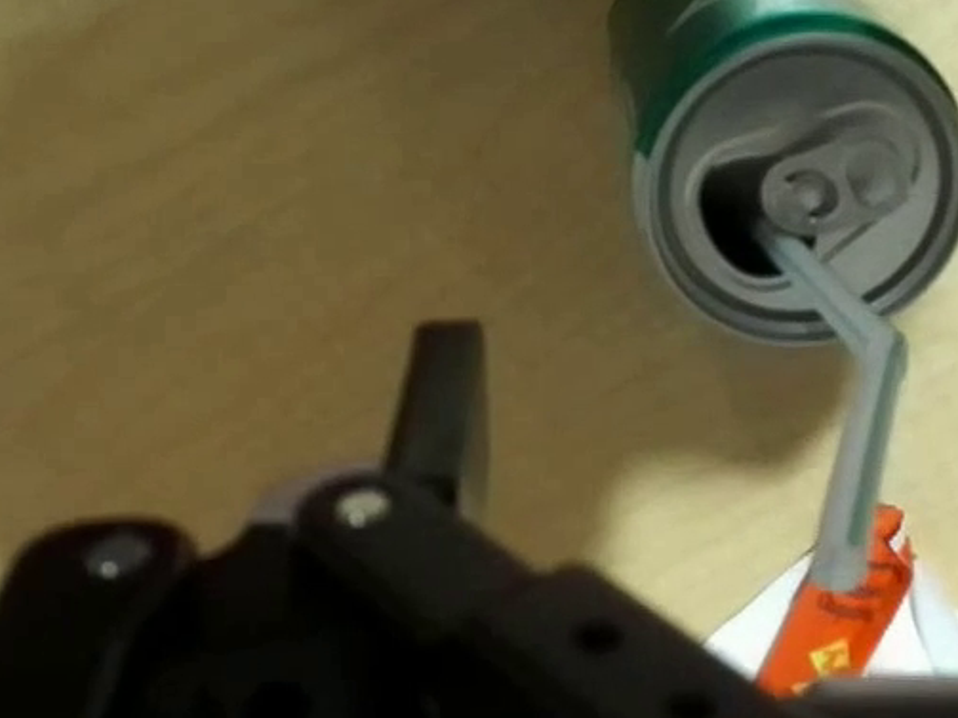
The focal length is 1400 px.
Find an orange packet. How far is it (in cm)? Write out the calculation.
Position in the image: (833, 627)
Opposite edges: (803, 584), (884, 631)
Apparent size = √((884 - 803)² + (631 - 584)²) = 94 px
Actual size ≈ 2.5 cm
Distance from the camera = focal length · actual size / apparent size = 1400 · 2.5 / 94 = 37.2 cm
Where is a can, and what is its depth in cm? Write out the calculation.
Position in the image: (791, 109)
Opposite edges: (651, 250), (885, 26)
Apparent size = √((885 - 651)² + (250 - 26)²) = 324 px
Actual size ≈ 5.2 cm
Distance from the camera = focal length · actual size / apparent size = 1400 · 5.2 / 324 = 22.5 cm
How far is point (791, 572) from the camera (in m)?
0.376
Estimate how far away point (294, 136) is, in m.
0.328
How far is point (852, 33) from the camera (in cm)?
21.8
